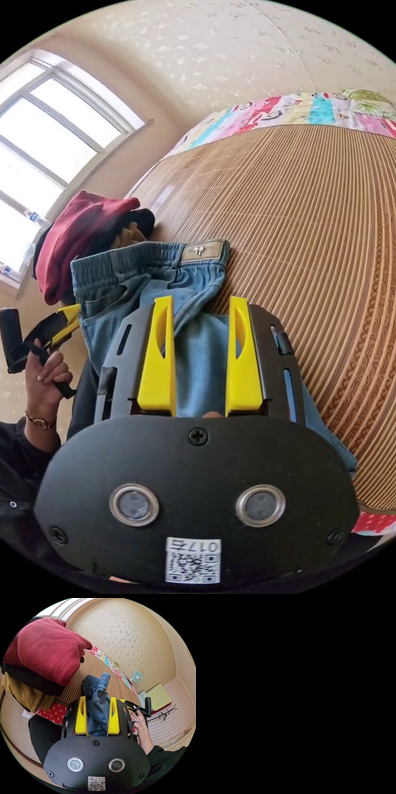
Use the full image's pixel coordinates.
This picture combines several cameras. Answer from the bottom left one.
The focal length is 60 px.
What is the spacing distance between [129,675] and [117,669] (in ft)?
2.51

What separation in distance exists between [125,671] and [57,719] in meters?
2.05

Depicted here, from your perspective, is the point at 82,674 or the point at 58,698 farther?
the point at 82,674

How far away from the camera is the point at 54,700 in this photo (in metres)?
0.19

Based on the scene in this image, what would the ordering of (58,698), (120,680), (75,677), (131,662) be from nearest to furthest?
(58,698) → (75,677) → (120,680) → (131,662)

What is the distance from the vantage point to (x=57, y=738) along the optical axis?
0.535ft

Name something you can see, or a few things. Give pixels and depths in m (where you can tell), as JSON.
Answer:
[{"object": "fan", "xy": [136, 676], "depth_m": 1.440}, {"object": "blue jeans", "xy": [98, 708]}]

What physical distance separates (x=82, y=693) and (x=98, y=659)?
0.74m

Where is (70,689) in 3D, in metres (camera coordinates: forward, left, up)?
(0.263, 0.143, 0.040)

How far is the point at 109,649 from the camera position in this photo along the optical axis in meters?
1.24

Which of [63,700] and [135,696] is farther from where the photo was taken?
[135,696]

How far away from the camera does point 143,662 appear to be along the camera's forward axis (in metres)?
1.30

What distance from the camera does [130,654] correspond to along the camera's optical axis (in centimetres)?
124.3

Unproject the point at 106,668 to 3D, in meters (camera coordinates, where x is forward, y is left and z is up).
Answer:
(0.797, -0.116, 0.447)

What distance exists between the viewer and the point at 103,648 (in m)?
1.22

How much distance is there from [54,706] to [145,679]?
2595 mm

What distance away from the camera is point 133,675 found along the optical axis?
4.915 feet

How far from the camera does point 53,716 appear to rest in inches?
7.14
